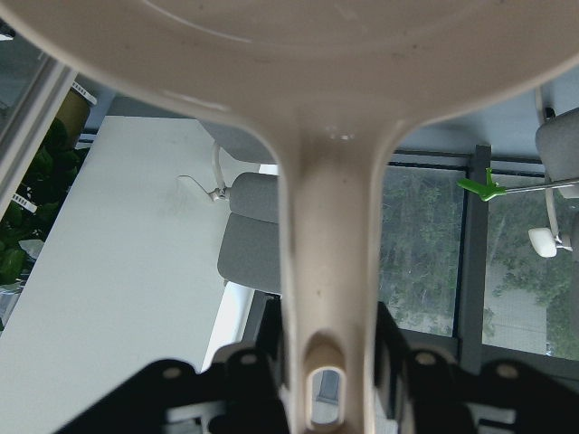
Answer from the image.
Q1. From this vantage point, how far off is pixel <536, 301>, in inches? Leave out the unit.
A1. 67.6

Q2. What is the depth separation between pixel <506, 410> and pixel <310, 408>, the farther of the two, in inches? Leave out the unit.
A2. 1.7

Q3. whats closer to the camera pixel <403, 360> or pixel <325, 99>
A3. pixel <403, 360>

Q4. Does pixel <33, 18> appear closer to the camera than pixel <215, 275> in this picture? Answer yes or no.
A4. yes

